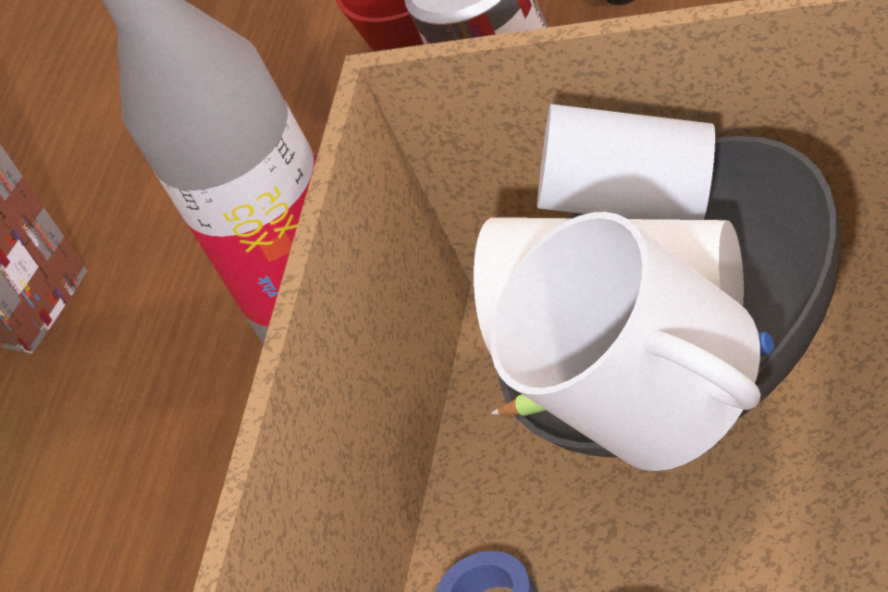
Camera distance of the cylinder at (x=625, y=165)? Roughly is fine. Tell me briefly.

Looking through the camera, the cylinder at (x=625, y=165) is about 1055 mm away.

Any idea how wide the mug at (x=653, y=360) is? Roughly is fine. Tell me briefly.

The width of the mug at (x=653, y=360) is 113 mm.

